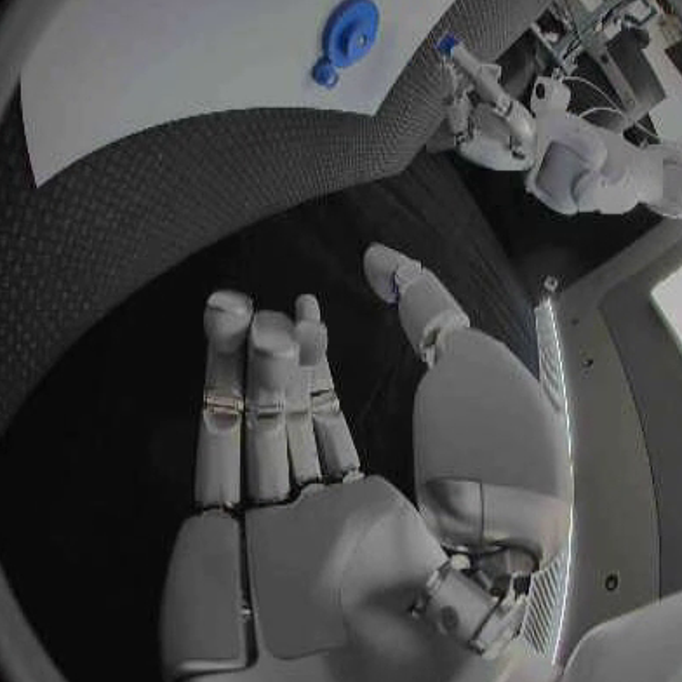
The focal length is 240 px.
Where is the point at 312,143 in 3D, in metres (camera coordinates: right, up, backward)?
(-0.041, 0.207, -0.268)

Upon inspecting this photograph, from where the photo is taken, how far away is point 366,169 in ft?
1.531

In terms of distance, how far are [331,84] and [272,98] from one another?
0.055m

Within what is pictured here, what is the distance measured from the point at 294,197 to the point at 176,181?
0.213 m

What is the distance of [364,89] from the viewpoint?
23.3 centimetres

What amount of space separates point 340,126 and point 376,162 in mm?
235

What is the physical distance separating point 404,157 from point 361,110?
1.243 ft

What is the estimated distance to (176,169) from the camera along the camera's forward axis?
0.149 meters

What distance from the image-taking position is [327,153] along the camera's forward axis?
1.030 feet

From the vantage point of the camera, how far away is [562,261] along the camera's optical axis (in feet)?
6.060

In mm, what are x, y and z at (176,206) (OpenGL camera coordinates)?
(-155, 99, -177)

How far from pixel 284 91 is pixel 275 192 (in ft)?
0.443

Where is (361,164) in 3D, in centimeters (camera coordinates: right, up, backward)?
(3.6, 28.7, -42.5)

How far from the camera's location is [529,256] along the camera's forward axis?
2082 mm

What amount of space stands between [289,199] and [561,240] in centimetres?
292.2

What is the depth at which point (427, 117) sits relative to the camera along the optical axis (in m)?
0.434

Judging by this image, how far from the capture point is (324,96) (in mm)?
204

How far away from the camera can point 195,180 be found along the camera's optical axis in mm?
174
